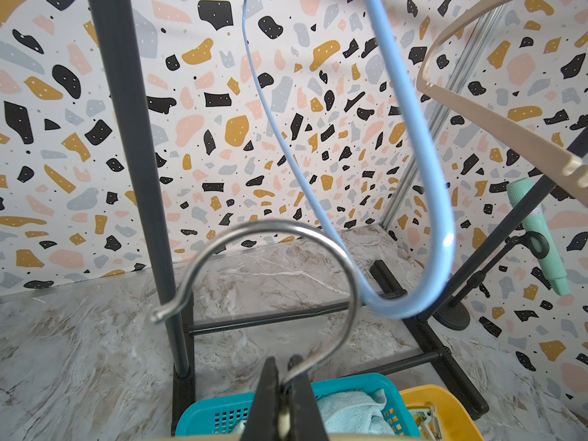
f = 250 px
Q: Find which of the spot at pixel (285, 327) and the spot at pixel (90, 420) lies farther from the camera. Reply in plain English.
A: The spot at pixel (285, 327) is farther.
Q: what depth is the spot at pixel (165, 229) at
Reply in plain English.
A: Looks like 237 mm.
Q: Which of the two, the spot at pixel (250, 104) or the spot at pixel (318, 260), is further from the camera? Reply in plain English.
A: The spot at pixel (318, 260), I'd say.
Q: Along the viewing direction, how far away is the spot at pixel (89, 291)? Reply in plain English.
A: Close to 526 mm.
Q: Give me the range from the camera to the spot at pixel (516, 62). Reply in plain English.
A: Roughly 654 mm from the viewpoint.
